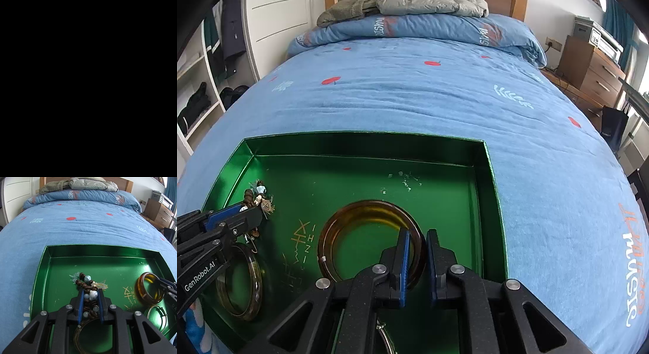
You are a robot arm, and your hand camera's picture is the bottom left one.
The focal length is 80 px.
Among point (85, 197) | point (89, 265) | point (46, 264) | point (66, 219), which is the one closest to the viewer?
point (46, 264)

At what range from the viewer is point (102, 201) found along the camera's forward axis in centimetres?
74.2

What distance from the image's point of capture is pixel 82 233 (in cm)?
23.8

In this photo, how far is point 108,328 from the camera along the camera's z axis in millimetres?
94

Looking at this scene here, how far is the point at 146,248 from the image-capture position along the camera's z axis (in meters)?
0.245

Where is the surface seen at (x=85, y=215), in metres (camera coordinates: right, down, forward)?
(-0.016, -0.250, 0.360)

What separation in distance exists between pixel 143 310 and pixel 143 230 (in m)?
0.416

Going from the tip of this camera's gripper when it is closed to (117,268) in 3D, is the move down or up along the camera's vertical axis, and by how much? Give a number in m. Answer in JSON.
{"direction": "up", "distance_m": 0.033}

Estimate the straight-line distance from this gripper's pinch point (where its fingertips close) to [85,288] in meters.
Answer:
0.017

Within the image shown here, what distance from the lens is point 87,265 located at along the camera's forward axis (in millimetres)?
164

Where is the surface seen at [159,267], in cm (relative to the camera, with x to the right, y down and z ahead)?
(20.9, 0.3, 17.9)

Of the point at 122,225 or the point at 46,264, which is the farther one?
the point at 122,225

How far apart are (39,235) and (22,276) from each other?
14.8cm

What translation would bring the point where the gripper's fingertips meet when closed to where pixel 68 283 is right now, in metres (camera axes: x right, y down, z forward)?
(-0.038, -0.010, 0.009)

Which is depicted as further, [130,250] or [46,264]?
[130,250]

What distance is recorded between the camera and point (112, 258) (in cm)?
18.1

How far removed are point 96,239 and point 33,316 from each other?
0.223 m

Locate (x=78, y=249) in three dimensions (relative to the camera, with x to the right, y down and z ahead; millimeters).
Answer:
(-19, -32, 161)

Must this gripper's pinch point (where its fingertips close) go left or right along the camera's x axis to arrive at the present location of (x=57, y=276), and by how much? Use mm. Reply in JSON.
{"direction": "left", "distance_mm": 61}

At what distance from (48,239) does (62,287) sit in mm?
151

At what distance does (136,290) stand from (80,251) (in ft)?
0.450

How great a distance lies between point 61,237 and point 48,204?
0.685 meters

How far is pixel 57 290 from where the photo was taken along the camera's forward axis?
12.8cm

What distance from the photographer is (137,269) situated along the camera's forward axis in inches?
6.74

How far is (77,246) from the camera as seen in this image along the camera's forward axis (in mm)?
156

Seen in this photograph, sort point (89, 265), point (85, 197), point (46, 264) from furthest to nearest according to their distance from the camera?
point (85, 197)
point (89, 265)
point (46, 264)

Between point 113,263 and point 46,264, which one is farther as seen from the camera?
point 113,263
